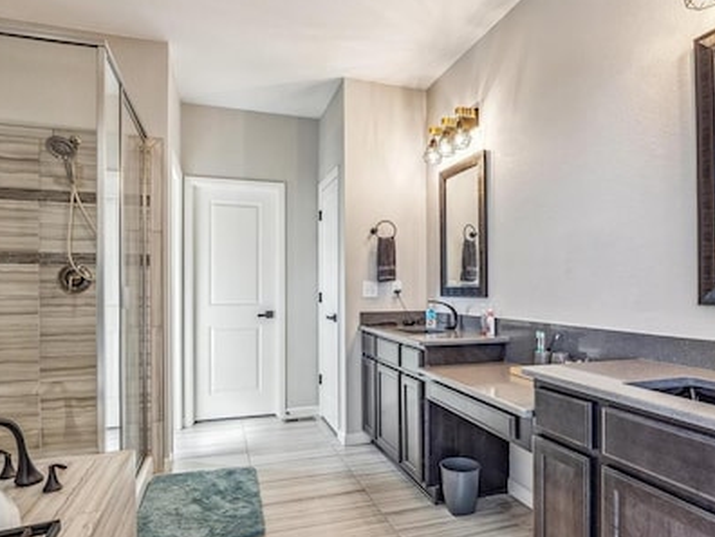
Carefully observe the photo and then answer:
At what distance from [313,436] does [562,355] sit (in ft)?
7.78

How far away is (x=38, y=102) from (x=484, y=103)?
103 inches

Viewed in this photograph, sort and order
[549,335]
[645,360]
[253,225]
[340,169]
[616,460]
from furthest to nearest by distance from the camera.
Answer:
1. [253,225]
2. [340,169]
3. [549,335]
4. [645,360]
5. [616,460]

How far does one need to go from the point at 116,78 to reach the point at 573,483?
9.20 feet

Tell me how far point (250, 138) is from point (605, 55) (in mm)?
3205

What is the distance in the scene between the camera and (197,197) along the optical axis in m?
4.47

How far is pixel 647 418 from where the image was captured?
4.26ft

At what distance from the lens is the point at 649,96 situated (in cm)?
194

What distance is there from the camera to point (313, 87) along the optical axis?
4.06m

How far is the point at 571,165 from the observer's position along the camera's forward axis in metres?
2.36

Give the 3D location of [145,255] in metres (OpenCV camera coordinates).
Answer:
(-1.38, -0.08, 3.32)

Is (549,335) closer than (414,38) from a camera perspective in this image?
Yes

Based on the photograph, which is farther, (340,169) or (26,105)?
(340,169)

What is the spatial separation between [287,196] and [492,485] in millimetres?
3021

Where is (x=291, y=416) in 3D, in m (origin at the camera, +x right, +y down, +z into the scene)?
(-0.59, 1.36, 4.54)

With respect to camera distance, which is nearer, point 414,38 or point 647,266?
point 647,266

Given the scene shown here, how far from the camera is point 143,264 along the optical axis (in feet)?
10.8

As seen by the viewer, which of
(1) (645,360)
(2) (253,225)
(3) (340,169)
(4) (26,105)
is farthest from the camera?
(2) (253,225)

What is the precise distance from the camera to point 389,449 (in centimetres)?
331

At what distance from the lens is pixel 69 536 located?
4.56 feet

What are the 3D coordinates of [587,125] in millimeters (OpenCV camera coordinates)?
(1080, -665, 2257)

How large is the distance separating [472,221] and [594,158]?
1.11 m

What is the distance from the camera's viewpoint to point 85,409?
8.83 feet
